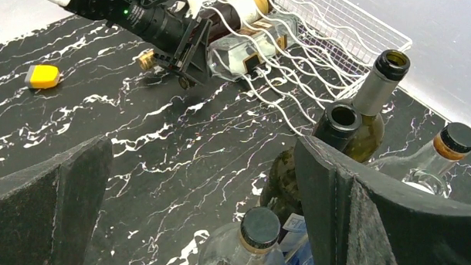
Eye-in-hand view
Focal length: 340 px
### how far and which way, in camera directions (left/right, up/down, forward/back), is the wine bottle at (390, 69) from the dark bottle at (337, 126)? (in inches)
2.5 inches right, then 1.9 inches up, then 1.7 inches forward

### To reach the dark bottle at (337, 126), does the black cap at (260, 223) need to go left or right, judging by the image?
right

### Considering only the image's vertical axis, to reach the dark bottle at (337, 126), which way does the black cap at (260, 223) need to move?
up

